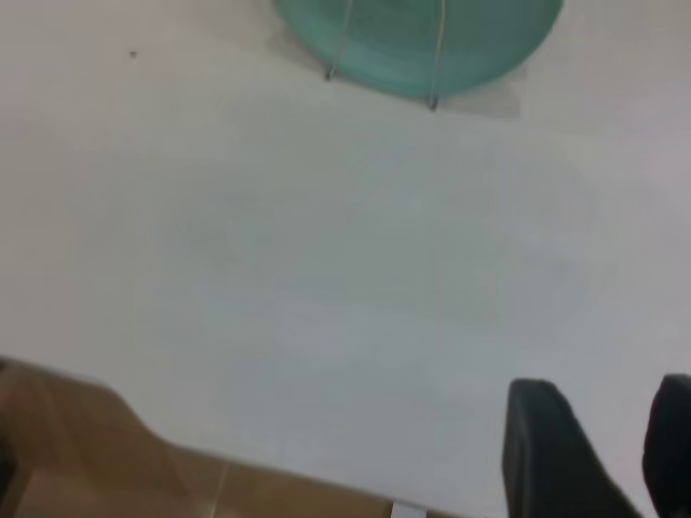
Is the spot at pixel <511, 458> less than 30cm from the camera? yes
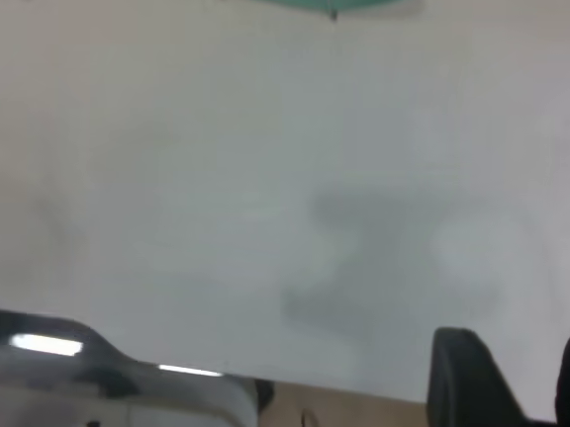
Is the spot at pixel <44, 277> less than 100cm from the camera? yes
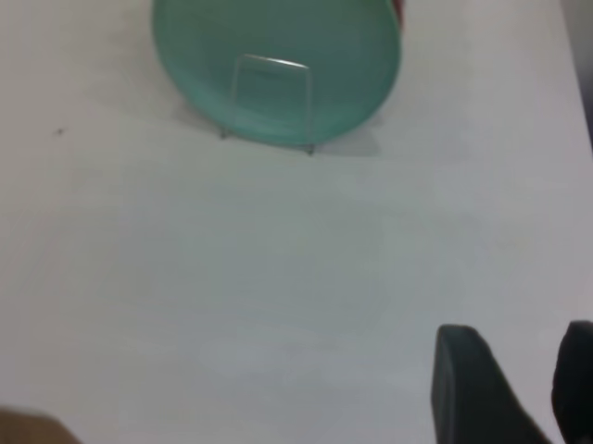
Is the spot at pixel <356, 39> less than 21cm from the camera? no
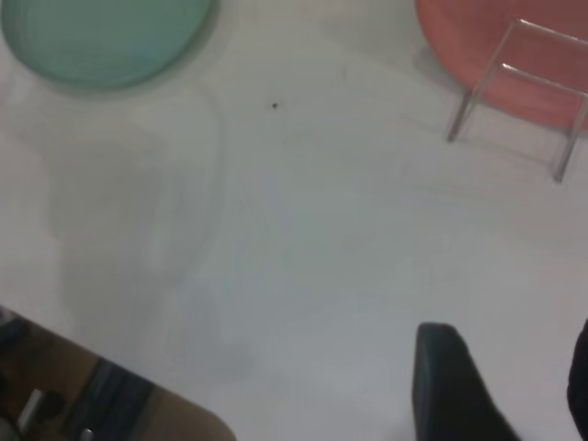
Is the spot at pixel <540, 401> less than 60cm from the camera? yes
